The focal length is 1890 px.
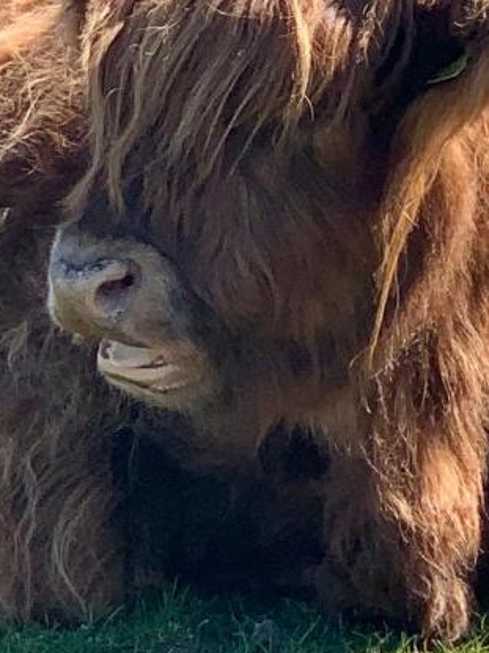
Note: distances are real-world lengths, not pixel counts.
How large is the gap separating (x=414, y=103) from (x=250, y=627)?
123 cm

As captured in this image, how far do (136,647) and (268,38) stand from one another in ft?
4.40

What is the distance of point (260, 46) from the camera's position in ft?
11.0

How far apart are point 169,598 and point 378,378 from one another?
0.75 metres

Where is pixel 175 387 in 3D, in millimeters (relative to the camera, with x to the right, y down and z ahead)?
(-127, 113, 3507)

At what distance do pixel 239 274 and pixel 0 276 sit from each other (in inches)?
44.8

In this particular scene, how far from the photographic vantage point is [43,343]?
421cm

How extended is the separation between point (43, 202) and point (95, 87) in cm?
77

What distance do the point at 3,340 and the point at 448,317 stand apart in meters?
1.15

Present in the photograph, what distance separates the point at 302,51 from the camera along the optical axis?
3.28 m

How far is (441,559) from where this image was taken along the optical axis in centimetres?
388

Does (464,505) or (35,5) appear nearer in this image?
(464,505)

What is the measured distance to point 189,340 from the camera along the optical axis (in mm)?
3413

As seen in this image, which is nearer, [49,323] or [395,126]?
[395,126]

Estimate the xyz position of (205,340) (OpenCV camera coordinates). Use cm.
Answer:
(-7, 3, 345)

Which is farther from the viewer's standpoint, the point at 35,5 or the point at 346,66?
the point at 35,5

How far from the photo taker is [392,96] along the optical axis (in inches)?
134

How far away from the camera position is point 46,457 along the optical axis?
418 centimetres

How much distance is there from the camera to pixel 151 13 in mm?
3494

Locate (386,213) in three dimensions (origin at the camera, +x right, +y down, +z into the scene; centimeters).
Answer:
(26, -21, 342)

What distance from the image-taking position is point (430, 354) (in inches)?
147
